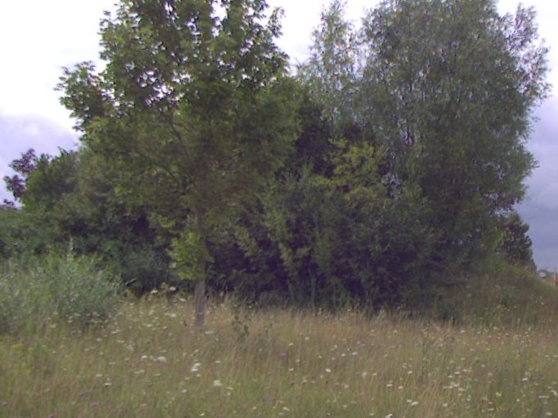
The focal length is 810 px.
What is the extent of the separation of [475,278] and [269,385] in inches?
606

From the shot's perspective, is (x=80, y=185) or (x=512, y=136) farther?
(x=80, y=185)

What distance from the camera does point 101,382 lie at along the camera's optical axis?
841cm

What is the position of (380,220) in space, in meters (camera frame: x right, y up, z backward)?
(2.75, -0.30, -21.77)

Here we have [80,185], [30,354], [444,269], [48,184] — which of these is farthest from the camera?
[48,184]

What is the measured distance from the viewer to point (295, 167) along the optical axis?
24227 millimetres

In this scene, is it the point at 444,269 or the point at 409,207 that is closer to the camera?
the point at 409,207

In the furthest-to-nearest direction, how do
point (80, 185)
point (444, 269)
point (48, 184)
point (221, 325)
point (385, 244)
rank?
point (48, 184) → point (80, 185) → point (444, 269) → point (385, 244) → point (221, 325)

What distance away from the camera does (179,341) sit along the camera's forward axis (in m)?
11.9

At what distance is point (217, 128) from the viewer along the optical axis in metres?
13.0

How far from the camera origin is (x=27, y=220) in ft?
98.7

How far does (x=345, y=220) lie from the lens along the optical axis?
74.5ft

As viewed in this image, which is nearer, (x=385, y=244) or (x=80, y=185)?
(x=385, y=244)

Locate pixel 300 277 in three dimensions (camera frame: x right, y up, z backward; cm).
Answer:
(63, -186, -2286)

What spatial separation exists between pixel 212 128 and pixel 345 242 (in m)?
10.1

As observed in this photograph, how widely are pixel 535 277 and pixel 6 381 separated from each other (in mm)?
19715

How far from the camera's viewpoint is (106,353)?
32.8ft

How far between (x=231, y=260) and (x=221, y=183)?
10.7m

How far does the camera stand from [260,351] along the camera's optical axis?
1147cm

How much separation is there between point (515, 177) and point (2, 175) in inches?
1127

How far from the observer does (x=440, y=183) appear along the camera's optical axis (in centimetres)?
2501

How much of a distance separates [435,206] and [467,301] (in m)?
3.92

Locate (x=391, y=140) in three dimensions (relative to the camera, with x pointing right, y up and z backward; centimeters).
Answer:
(347, 197, -2476)
